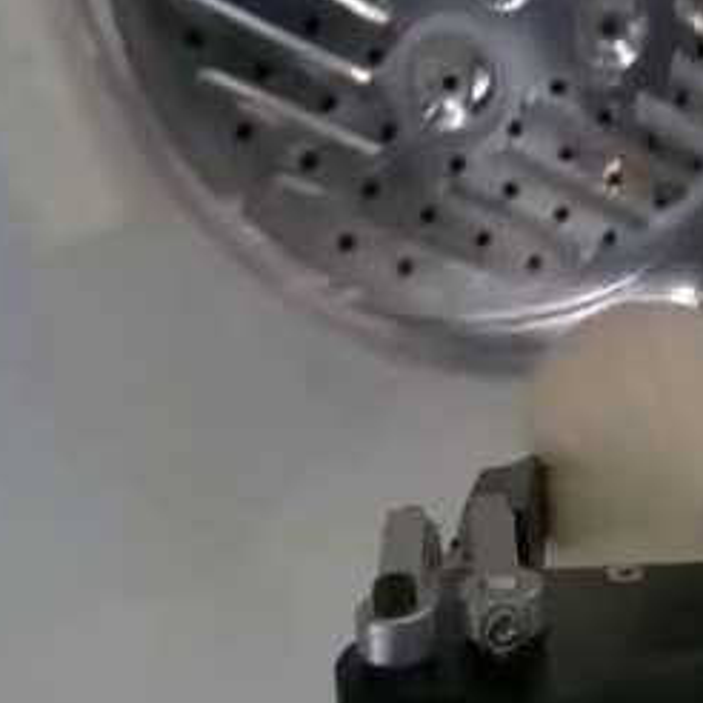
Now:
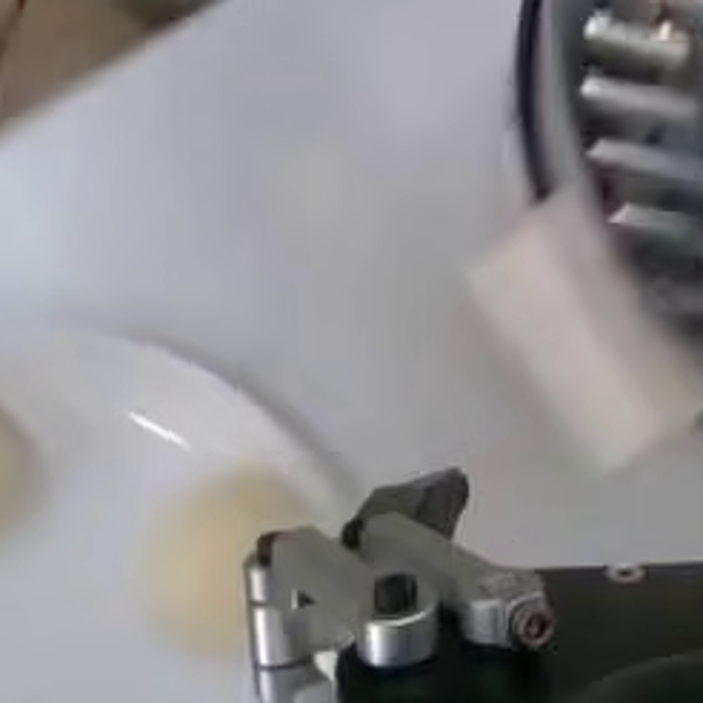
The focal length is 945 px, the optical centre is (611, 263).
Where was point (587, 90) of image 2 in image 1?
out of view
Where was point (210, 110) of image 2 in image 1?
out of view
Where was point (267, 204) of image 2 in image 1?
out of view
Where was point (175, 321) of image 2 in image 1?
out of view
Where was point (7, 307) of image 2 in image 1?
out of view
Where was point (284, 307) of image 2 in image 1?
out of view
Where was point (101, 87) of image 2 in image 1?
out of view
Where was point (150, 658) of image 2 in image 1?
out of view
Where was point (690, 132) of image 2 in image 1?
out of view
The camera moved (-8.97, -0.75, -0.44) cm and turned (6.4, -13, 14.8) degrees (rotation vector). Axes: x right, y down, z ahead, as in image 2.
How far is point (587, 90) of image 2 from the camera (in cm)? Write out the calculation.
In image 1: out of view, so can't triangulate
Depth by eye ≈ 36.3 cm
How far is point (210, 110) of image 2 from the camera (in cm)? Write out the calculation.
In image 1: out of view, so can't triangulate
Depth by eye ≈ 47.3 cm
